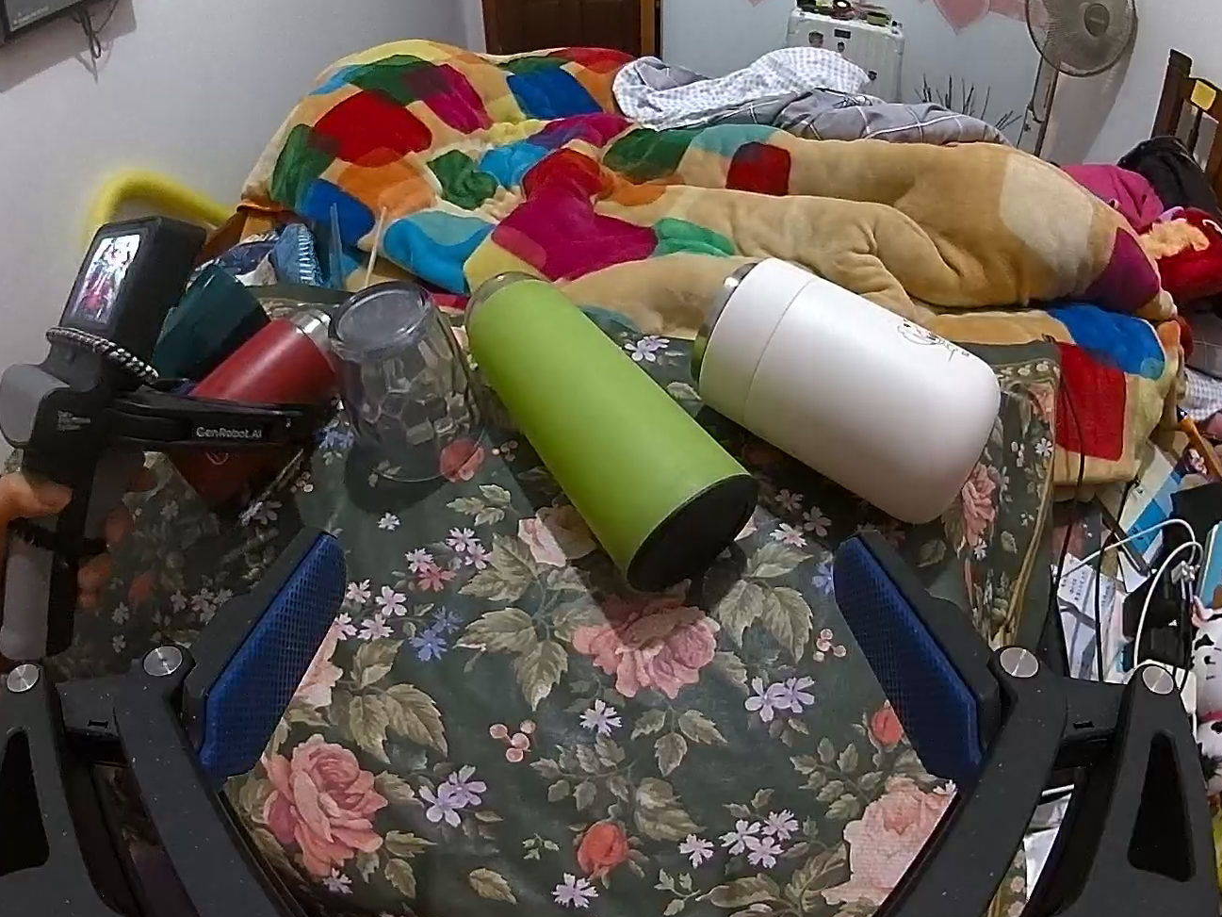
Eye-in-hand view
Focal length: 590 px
Operator: relative to the white bottle @ (846, 383), is the green bottle @ (611, 431) left or right in the picture?
Robot: left
Operator: Moving the green bottle @ (611, 431) toward the red cup @ (262, 365): is that a move to the left or to the right in this view?
Robot: left
Operator: Is the green bottle @ (611, 431) too wide relative to a 11 cm gripper opening?
Robot: no
